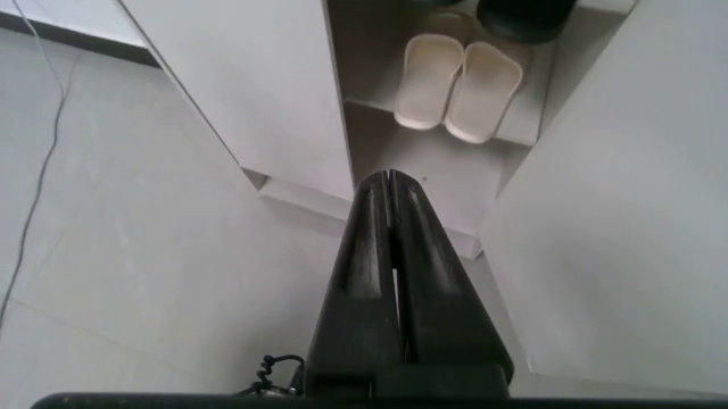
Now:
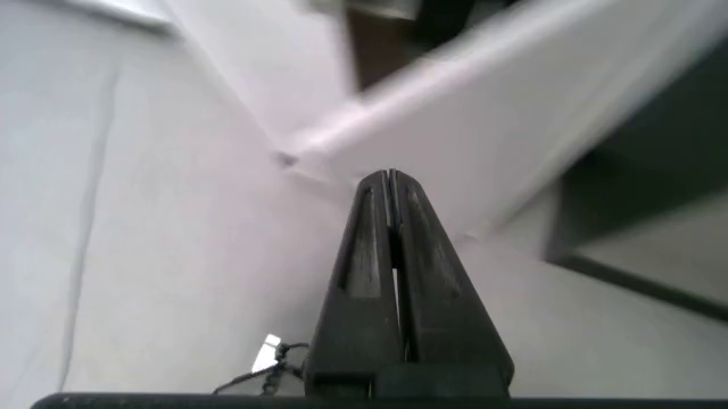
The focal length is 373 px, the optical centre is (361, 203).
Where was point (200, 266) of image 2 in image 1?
[151, 300]
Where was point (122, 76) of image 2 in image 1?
[79, 95]
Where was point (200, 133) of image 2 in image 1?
[161, 153]
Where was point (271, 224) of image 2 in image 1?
[236, 249]
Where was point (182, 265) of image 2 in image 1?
[129, 299]
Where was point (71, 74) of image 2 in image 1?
[21, 93]
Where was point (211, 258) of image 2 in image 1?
[163, 290]
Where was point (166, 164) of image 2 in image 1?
[120, 186]
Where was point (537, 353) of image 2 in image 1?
[543, 390]
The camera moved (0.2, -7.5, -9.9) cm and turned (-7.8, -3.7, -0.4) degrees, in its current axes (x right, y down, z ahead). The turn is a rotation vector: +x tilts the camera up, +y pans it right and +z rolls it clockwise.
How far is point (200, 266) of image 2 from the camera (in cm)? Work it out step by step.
Same point in image 1: (151, 300)
Lens distortion: small
Corrected for the turn = (151, 300) rotated by (7.8, 3.7, 0.4) degrees = (186, 244)
Shift in y = 244 - 266 = -22 px
Pixels from centre = 244 - 203 = 41 px
Depth = (focal length * move down - pixels from centre * move ahead) / shift = (373 * (-7.5) - 41 * (-9.9)) / (-22) = (-2797.5 - (-405.9)) / (-22) = -2391.6 / (-22) = 108.7 cm
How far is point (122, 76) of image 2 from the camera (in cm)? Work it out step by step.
Same point in image 1: (79, 95)
Lens distortion: small
Corrected for the turn = (79, 95) rotated by (7.8, 3.7, 0.4) degrees = (103, 42)
Shift in y = 42 - 76 = -34 px
Pixels from centre = 42 - 203 = -161 px
Depth = (focal length * move down - pixels from centre * move ahead) / shift = (373 * (-7.5) - (-161) * (-9.9)) / (-34) = (-2797.5 - 1593.9) / (-34) = -4391.4 / (-34) = 129.2 cm
